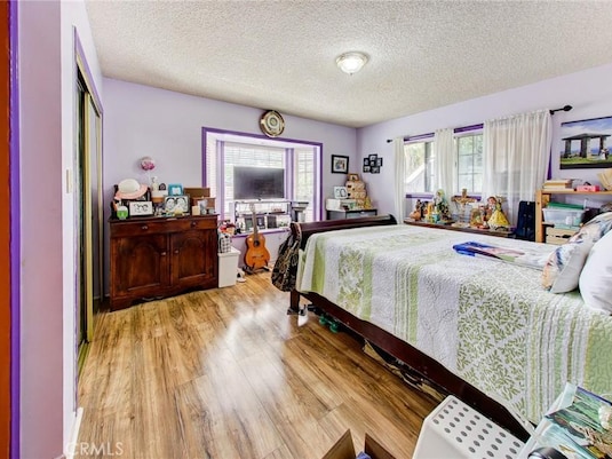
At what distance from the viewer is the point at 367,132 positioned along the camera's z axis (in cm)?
523

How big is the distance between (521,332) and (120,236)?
310cm

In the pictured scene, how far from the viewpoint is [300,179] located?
520cm

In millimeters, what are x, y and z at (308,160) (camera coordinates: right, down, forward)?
(32, -1188, 5112)

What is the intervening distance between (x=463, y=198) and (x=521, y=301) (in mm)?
3104

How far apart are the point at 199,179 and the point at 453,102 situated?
3.43 meters

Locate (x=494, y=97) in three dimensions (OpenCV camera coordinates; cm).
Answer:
(225, -157, 358)

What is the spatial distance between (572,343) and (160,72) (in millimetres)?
3584

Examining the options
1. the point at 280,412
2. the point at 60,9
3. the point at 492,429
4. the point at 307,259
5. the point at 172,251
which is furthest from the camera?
the point at 172,251

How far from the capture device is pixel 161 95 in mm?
3364

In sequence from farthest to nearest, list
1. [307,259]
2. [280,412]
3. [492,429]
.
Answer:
[307,259], [280,412], [492,429]

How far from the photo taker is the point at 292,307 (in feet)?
9.05

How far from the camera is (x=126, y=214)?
9.39 feet

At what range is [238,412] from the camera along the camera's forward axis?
153 cm

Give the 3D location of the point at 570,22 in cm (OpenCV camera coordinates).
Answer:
(181, -142, 206)

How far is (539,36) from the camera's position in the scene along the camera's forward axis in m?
2.25

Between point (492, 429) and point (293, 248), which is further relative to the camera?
point (293, 248)

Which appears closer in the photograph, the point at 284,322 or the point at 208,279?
the point at 284,322

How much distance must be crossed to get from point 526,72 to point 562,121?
66 centimetres

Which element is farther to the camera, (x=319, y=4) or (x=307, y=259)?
(x=307, y=259)

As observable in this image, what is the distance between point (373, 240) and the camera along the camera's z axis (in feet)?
7.40

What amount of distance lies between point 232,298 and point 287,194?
2458mm

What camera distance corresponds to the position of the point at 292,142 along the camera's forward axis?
4575 millimetres
